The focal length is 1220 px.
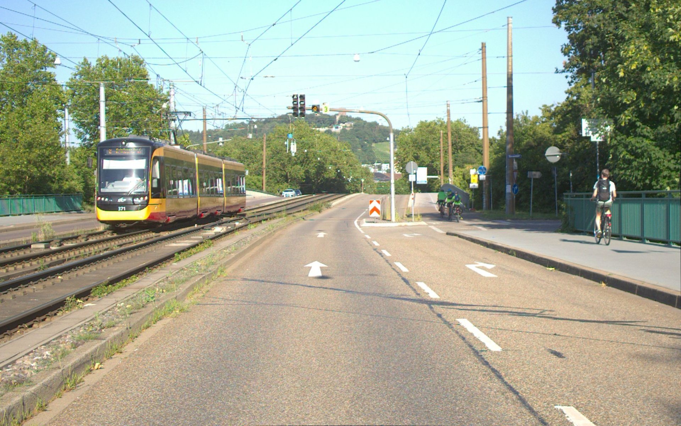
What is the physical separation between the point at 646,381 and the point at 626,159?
26210 mm

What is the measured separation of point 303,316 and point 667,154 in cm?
2013

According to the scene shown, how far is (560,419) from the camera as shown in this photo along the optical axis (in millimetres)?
8277

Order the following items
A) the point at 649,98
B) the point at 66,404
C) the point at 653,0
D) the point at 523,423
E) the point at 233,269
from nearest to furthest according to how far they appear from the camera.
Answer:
the point at 523,423, the point at 66,404, the point at 233,269, the point at 649,98, the point at 653,0

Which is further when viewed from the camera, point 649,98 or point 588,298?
point 649,98

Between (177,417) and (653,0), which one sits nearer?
(177,417)

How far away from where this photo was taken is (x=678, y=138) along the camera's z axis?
108 feet

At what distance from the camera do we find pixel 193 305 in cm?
1601

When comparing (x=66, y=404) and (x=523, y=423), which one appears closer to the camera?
(x=523, y=423)

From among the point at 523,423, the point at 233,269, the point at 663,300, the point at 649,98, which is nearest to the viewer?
the point at 523,423

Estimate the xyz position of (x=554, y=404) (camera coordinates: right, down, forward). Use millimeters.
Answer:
(1567, 1412, 8820)

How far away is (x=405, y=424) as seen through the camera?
8.04 meters

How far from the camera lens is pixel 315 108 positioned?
57.9 meters

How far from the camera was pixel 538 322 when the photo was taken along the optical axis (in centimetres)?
1445

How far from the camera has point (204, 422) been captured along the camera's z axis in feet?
26.4

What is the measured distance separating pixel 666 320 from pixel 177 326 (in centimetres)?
585

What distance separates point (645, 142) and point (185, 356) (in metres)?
23.9

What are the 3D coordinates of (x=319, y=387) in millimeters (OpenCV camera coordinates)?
(-145, 1394, 9559)

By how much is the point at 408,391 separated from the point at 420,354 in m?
2.09

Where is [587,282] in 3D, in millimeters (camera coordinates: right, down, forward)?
(4256, 1247, 20716)

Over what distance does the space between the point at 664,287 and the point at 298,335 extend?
672 cm

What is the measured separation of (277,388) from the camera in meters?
9.41

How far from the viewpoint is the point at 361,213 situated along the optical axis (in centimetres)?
5669
